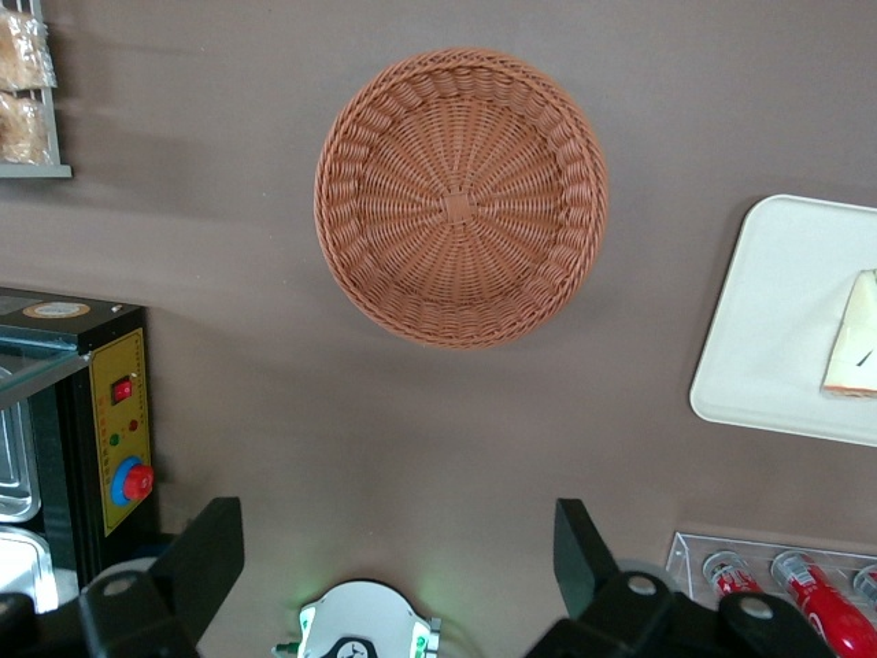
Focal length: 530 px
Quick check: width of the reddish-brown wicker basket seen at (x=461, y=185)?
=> 28.9 centimetres
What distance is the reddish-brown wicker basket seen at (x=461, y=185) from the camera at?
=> 56.6 centimetres
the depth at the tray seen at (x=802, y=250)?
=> 57.6 centimetres
